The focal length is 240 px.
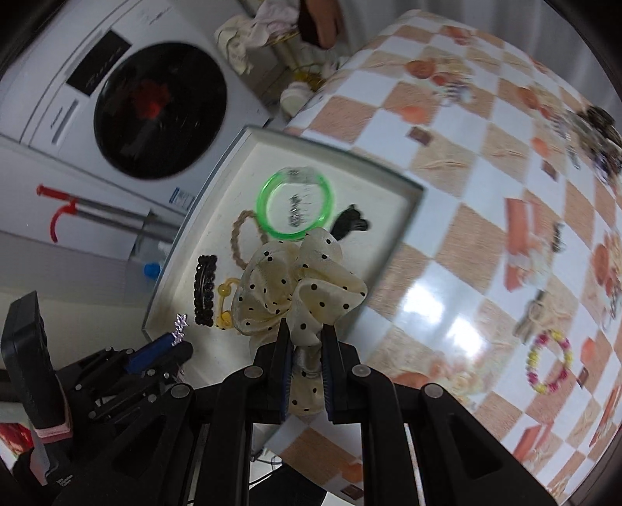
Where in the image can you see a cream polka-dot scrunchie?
(295,280)

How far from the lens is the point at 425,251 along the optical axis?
0.637ft

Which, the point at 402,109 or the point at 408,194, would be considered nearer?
the point at 408,194

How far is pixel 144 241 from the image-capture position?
0.812 m

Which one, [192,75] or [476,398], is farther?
[192,75]

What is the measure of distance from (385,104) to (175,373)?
1.141 feet

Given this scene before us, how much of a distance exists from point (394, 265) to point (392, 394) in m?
0.154

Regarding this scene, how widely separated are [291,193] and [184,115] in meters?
0.695

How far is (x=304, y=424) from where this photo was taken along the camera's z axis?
8.02 inches

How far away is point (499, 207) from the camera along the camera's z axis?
0.172 metres

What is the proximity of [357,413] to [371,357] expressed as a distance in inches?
5.63

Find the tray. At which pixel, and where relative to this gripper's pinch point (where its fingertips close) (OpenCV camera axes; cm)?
[404,217], offset (9.0, -8.0, 7.4)

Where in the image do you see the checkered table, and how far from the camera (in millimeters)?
[486,194], 178 millimeters

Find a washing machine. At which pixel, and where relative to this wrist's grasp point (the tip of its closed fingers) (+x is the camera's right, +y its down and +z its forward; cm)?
(155, 109), offset (-46.3, -51.9, 38.3)

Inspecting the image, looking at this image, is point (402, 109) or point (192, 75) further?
point (192, 75)

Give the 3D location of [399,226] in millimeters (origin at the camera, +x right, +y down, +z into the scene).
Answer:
(85, -35, 204)

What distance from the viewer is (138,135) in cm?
52.4

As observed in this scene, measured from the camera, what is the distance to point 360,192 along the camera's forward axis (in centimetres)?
21.7

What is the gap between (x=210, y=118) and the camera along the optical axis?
711mm

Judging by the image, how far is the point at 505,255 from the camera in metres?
0.165

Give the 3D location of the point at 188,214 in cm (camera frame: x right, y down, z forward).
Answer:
(-13.3, -5.8, 24.7)

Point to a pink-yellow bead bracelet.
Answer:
(548, 362)
